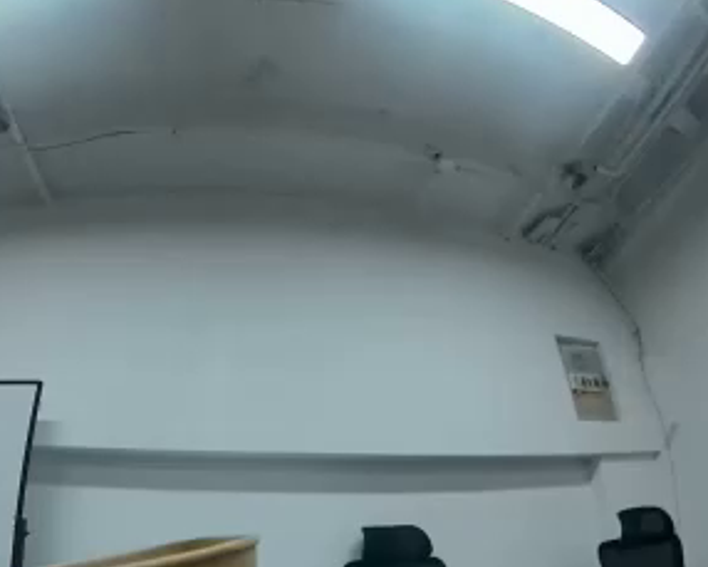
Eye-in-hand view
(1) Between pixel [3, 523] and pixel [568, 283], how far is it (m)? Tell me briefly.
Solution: approx 3.56 m
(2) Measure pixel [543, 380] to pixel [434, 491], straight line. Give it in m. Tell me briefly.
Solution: About 0.96 m, straight-line.
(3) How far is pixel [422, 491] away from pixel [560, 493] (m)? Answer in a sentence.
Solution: I'd say 0.93 m.
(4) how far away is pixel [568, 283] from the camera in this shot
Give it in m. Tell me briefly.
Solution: Looks like 2.79 m.
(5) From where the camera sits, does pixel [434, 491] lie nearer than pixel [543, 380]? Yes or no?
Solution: yes
